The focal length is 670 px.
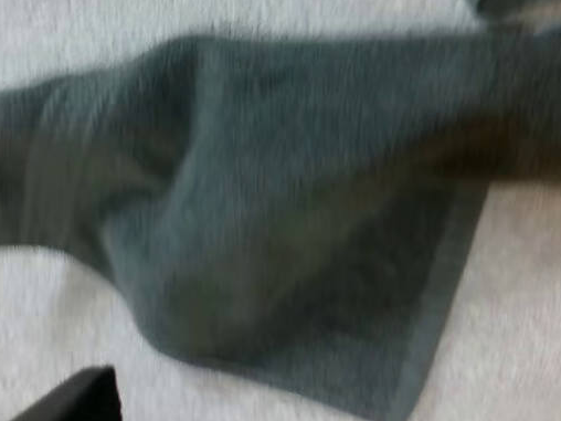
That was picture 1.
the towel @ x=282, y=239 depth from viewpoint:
0.31 m
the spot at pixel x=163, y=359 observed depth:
0.35 m
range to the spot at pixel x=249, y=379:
0.34 m
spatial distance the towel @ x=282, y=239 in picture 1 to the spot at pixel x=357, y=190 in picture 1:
0.04 m
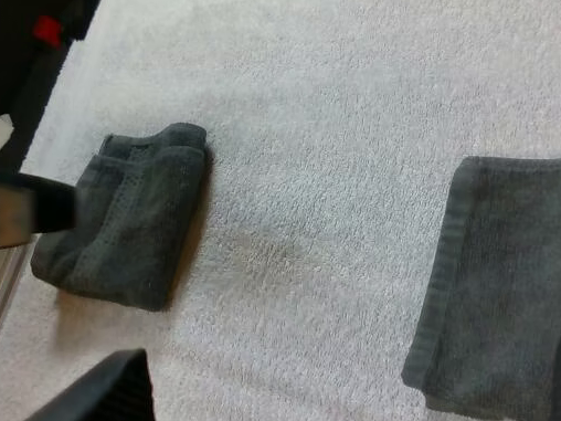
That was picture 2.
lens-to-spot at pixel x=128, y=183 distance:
0.59 m
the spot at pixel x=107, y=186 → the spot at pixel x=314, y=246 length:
0.21 m
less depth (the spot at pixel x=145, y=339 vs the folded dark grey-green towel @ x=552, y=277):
the folded dark grey-green towel @ x=552, y=277
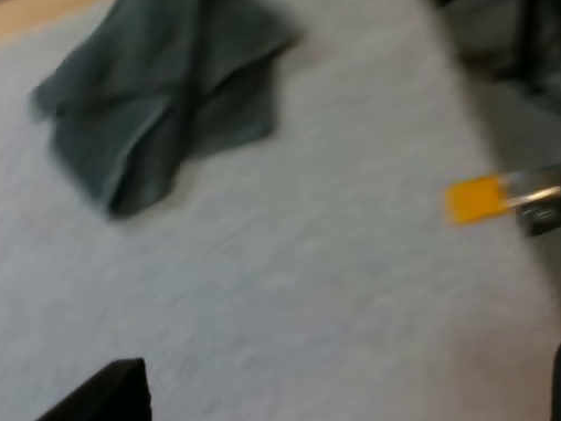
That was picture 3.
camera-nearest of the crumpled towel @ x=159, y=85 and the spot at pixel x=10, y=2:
the crumpled towel @ x=159, y=85
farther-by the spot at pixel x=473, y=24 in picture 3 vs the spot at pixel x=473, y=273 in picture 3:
1.03 m
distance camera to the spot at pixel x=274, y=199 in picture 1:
0.30 m
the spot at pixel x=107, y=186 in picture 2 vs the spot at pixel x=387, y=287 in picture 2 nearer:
the spot at pixel x=387, y=287 in picture 2
